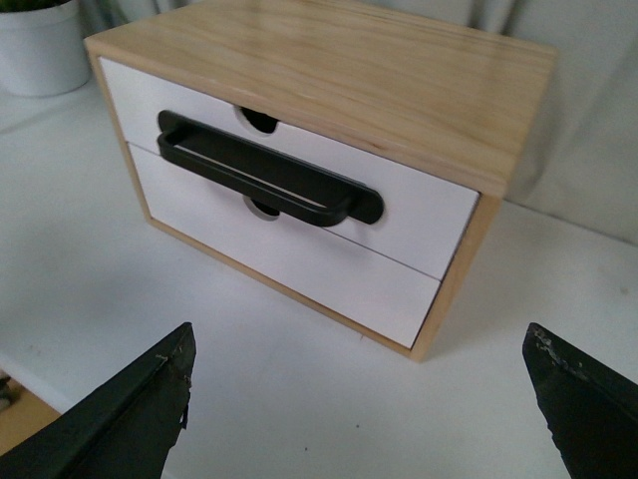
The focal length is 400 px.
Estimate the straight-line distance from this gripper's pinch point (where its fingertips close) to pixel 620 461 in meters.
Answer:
0.057

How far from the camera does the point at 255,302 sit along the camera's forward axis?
15.88 inches

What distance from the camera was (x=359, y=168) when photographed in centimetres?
25.8

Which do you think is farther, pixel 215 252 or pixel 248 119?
pixel 215 252

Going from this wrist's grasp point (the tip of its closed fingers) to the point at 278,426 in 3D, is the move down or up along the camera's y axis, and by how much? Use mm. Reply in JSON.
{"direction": "down", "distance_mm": 125}

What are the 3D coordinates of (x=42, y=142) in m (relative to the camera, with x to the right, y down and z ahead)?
(-0.415, -0.153, 0.588)

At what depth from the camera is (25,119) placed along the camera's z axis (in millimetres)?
630

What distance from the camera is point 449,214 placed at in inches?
9.59

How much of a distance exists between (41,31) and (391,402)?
758 millimetres

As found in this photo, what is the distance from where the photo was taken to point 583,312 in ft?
1.381

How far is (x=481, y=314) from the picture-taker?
409mm

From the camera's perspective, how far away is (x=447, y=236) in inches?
10.01

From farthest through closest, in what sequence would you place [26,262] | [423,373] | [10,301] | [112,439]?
[26,262]
[10,301]
[423,373]
[112,439]

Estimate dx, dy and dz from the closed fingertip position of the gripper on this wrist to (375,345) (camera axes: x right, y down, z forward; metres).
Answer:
(0.045, 0.073, 0.275)

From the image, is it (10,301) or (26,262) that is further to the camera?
(26,262)

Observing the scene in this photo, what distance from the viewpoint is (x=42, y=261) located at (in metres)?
0.429

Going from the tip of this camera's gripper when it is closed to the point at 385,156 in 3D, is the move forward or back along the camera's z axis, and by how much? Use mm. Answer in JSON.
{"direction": "forward", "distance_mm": 142}

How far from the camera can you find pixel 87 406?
0.235 ft

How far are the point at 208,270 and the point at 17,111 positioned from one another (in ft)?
1.641

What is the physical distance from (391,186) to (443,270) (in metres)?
0.071

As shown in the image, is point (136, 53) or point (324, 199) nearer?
point (324, 199)

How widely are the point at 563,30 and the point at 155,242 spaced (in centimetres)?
47.9

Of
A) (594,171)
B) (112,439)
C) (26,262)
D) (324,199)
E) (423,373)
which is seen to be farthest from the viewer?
(594,171)

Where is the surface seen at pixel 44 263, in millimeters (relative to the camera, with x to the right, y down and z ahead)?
(-299, 21, 427)

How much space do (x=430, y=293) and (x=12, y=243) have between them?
1.501 ft

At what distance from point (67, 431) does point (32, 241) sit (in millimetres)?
479

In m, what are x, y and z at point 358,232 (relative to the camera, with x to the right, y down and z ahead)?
(0.029, -0.009, 0.294)
